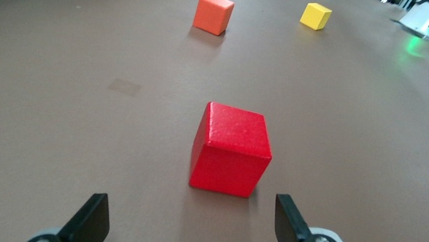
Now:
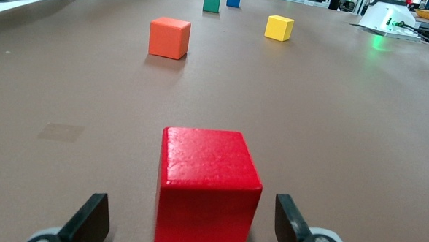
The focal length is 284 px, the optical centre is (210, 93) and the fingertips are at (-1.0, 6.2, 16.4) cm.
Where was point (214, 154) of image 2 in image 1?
[242, 128]
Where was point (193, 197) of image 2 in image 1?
[224, 154]
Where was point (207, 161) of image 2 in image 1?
[236, 133]
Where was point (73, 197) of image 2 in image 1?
[137, 138]
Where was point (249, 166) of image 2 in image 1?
[265, 141]
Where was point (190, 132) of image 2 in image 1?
[226, 109]
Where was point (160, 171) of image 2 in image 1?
[201, 132]
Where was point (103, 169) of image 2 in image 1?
[157, 121]
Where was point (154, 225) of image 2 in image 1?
[191, 167]
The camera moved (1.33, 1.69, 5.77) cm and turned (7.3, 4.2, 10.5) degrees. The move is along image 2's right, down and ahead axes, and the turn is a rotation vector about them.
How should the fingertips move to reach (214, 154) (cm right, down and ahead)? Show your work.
In image 1: (242, 128)
Lens distortion: small
Corrected for the turn = (242, 128) rotated by (-7.3, -4.2, -10.5) degrees = (231, 160)
Disparity in x = 231 − 214 = 17 px
Pixels from centre = 231 − 210 = 21 px
Depth = (focal length × move right − pixels from centre × move ahead) / disparity = (284 × 1.33 − 21 × 5.77) / 17 = (377.72 − 121.17) / 17 = 256.55 / 17 = 15.1 cm
Right of the camera = (x − centre x) × depth / focal length = (214 − 210) × 15.1 / 284 = 0.2 cm
Down from the camera = (y − centre y) × depth / focal length = (154 − 93) × 15.1 / 284 = 3.2 cm
From the fingertips = (right, down, depth) − fingertips = (0.2, 3.2, 15.1) − (-1.0, 6.2, 16.4) = (1.2, -3.0, -1.3) cm
If I closed now, would that point be between the fingertips? no
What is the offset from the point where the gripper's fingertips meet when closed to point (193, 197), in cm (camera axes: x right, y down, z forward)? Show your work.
In image 1: (224, 154)
Lens distortion: small
Corrected for the turn = (224, 154) rotated by (-7.3, -4.2, -10.5) degrees = (218, 191)
Disparity in x = 218 − 193 = 25 px
Pixels from centre = 218 − 210 = 8 px
Depth = (focal length × move right − pixels from centre × move ahead) / disparity = (284 × 1.33 − 8 × 5.77) / 25 = (377.72 − 46.16) / 25 = 331.56 / 25 = 13.3 cm
Right of the camera = (x − centre x) × depth / focal length = (193 − 210) × 13.3 / 284 = -0.8 cm
Down from the camera = (y − centre y) × depth / focal length = (197 − 93) × 13.3 / 284 = 4.9 cm
From the fingertips = (right, down, depth) − fingertips = (-0.8, 4.9, 13.3) − (-1.0, 6.2, 16.4) = (0.2, -1.3, -3.1) cm
If I closed now, would that point be between the fingertips? maybe
